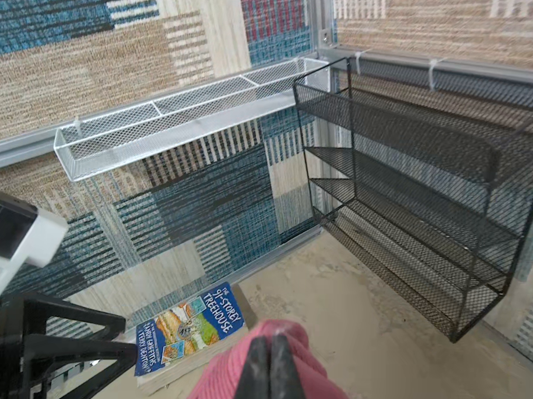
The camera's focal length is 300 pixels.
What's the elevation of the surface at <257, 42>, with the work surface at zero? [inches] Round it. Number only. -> 17
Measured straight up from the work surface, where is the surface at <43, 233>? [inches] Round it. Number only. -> 16
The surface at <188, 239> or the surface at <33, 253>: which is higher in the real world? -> surface at <33, 253>
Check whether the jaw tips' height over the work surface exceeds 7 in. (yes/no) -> Yes
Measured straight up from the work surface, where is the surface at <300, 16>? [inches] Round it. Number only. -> 18
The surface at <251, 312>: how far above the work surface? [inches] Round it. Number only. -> 0
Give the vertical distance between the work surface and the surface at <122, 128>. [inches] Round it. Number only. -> 15
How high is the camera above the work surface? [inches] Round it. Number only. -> 20
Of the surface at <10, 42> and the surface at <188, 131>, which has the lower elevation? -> surface at <188, 131>
